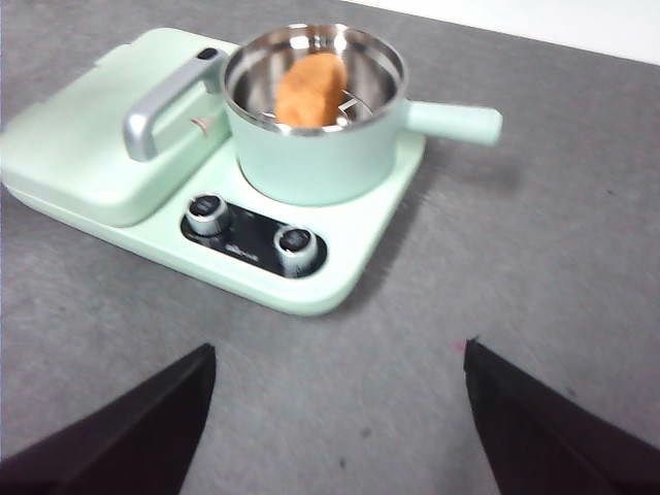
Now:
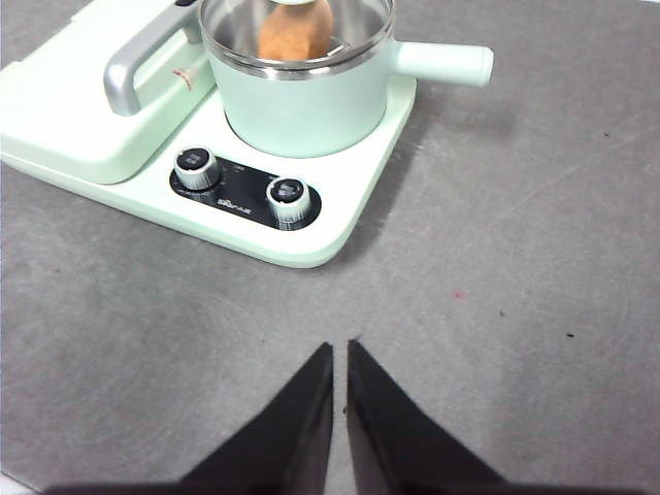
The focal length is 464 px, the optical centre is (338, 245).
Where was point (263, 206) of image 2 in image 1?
[271, 254]
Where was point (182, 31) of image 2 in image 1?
[201, 82]
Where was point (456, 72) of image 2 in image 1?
[462, 131]
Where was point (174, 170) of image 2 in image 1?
[185, 215]
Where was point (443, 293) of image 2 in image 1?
[446, 346]
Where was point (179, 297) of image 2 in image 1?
[182, 340]
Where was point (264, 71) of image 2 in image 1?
[279, 127]
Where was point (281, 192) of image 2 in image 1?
[289, 241]
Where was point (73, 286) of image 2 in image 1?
[78, 324]
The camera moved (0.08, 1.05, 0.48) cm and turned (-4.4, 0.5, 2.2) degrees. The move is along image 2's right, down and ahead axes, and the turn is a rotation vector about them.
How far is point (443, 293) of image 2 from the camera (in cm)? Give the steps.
Same point in image 1: (446, 346)
Lens distortion: small
Corrected for the turn = (446, 346) rotated by (4.4, -0.5, -2.2) degrees = (443, 305)
Disparity in y = 305 − 293 = 12 px
Pixels from centre = 305 − 245 = 60 px
Depth = (focal length × move down − pixels from centre × move ahead) ÷ disparity = (464 × 1.05 − 60 × 0.48) ÷ 12 = (487.2 − 28.8) ÷ 12 = 458.4 ÷ 12 = 38.2 cm
